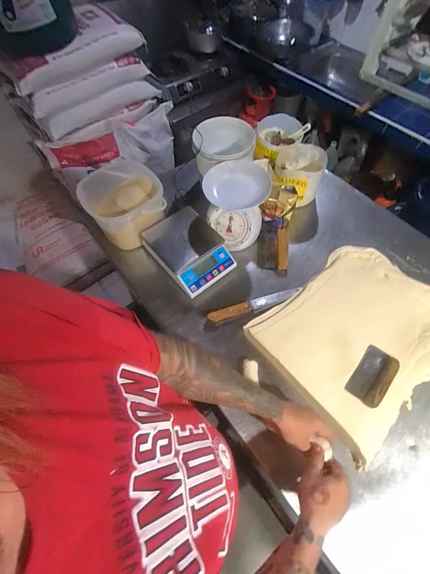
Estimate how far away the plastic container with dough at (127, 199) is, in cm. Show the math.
Endpoints: (84, 177), (141, 246)
True size ≈ 27.7 cm
Apparent size = √((141 - 84)² + (246 - 177)²) = 89 px
Focal length ≈ 280 px
Depth = focal length × true size / apparent size = 280 × 27.7 / 89 = 87.1 cm
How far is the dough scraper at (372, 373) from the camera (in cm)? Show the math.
Endpoints: (387, 354), (359, 400)
True size ≈ 13.2 cm
Apparent size = √((387 - 359)² + (400 - 354)²) = 54 px
Depth = focal length × true size / apparent size = 280 × 13.2 / 54 = 68.4 cm
